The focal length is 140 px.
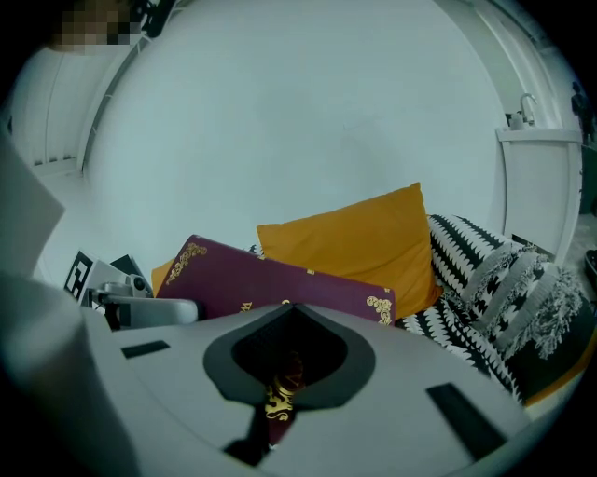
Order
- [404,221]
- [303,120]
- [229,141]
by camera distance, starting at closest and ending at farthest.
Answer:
[404,221] → [303,120] → [229,141]

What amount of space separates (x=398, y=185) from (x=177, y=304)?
0.667 m

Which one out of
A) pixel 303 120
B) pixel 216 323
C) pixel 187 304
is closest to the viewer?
pixel 216 323

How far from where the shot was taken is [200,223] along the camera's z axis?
25.15 inches

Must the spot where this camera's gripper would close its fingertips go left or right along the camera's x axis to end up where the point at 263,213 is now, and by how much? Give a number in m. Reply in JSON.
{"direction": "left", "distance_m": 0.129}

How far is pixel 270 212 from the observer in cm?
56.9

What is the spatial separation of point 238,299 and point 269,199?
1.611 ft

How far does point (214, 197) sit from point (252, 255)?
0.598 m

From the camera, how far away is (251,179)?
1.743 ft

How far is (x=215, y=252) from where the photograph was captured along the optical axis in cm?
12.8

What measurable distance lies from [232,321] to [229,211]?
61.0cm

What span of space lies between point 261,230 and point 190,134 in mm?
611

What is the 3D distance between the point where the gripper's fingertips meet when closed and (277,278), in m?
0.024

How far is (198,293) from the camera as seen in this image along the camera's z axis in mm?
107

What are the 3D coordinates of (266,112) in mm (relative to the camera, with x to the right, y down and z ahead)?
(-115, -483, 429)

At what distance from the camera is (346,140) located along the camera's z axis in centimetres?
43.3

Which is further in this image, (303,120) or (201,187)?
(201,187)

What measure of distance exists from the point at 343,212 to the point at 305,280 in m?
0.309

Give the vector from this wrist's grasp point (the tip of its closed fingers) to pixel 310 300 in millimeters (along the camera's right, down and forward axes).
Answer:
(19, 1, 7)

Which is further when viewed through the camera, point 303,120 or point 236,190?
point 236,190

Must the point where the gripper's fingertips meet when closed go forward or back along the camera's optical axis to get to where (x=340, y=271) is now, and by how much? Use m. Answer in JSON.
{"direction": "forward", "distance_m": 0.247}

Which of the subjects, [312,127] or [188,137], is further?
[188,137]

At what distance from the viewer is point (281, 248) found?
41.0 cm

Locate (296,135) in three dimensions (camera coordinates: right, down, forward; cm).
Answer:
(0.1, -37.6, 45.1)

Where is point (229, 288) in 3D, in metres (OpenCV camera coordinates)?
(-0.058, 0.045, 0.113)

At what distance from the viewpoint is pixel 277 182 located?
52.2 centimetres

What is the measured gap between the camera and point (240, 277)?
0.118 m
